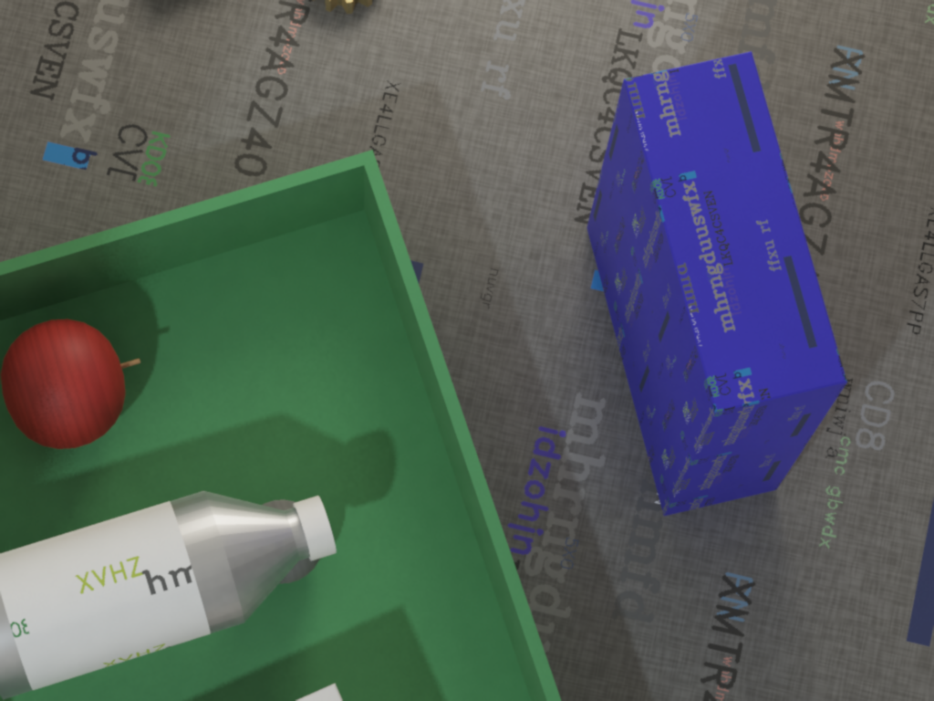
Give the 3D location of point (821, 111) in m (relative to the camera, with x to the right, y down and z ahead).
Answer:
(0.195, -0.131, 1.493)

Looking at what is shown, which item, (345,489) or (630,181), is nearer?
(630,181)

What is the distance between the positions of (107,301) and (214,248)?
0.06m

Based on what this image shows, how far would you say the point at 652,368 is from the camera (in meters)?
1.36

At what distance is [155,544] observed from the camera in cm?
131.5

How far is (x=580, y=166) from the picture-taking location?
1.48 m

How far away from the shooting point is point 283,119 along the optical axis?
4.859ft

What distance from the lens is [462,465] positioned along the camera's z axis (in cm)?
137.3

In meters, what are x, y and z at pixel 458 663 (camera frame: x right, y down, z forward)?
(-0.004, 0.161, 1.401)

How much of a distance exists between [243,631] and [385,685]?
0.08m

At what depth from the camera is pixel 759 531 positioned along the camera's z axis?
4.686ft

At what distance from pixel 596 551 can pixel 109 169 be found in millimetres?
334

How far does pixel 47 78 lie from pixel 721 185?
42.5 centimetres

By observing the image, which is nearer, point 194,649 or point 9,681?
point 9,681

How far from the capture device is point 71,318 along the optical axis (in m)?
1.44

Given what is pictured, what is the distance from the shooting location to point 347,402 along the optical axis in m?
1.44
